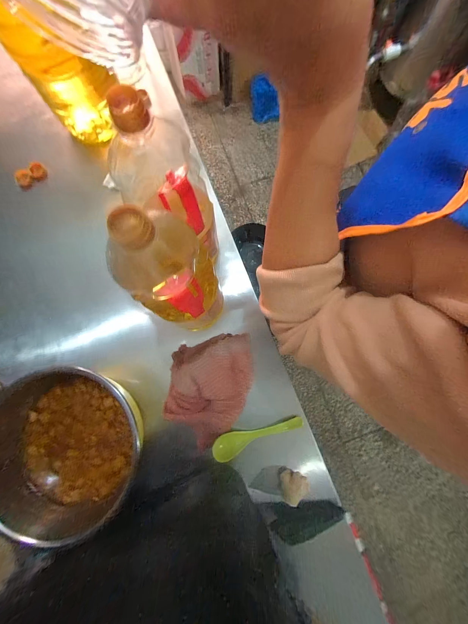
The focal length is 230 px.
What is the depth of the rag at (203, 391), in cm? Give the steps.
Opposite edges: (210, 338), (210, 448)
Physical span across the line of sight: about 19.8 cm
Span in pixels = 448 - 338 = 110 px
Distance from the camera = focal length * physical span / span in pixels = 230 * 19.8 / 110 = 41.4 cm
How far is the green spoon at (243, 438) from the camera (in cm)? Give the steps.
Opposite edges: (213, 459), (300, 416)
Physical span across the line of sight: about 16.9 cm
Span in pixels = sqrt((300 - 213)^2 + (459 - 416)^2) = 97 px
Distance from the camera = focal length * physical span / span in pixels = 230 * 16.9 / 97 = 40.1 cm
